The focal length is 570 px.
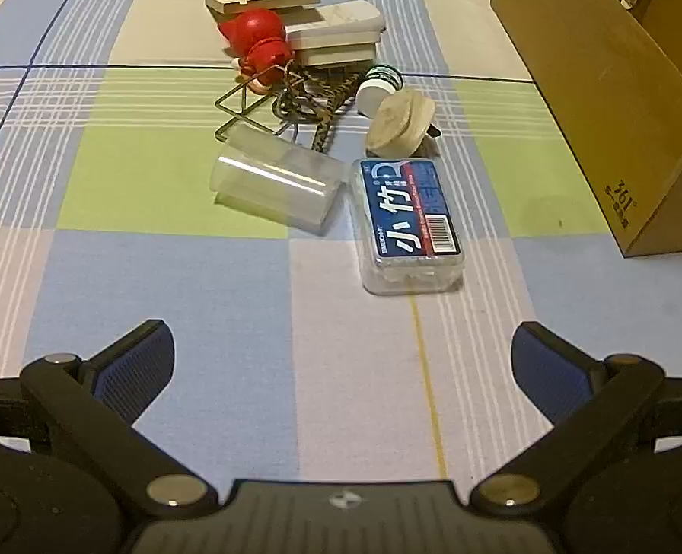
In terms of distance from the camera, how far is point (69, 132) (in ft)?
1.216

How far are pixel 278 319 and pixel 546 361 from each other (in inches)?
8.31

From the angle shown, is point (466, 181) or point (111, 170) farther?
point (466, 181)

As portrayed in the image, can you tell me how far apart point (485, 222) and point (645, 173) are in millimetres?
115

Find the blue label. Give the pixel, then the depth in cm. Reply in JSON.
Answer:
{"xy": [410, 226], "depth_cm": 32.0}

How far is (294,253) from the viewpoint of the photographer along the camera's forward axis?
13.36 inches

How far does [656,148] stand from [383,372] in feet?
0.719

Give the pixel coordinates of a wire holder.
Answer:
(243,109)

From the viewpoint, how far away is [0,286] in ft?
0.972

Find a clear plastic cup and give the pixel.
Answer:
[274,186]

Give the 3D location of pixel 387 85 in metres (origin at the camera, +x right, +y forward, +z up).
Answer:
(0.034, 0.397, 0.139)

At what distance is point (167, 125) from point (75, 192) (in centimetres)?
8.6

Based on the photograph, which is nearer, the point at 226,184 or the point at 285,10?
the point at 226,184

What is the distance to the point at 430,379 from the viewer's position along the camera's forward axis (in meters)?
0.304

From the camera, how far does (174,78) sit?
41.5cm

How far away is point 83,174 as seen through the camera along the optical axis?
35.1 centimetres

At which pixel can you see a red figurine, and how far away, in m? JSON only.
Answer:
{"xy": [261, 34], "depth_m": 0.406}

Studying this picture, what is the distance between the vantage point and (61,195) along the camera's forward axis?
0.340 m

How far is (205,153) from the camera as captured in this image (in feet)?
1.237

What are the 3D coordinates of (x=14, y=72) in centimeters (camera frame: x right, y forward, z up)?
(-27.7, 40.0, 16.2)

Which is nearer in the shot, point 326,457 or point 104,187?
point 326,457
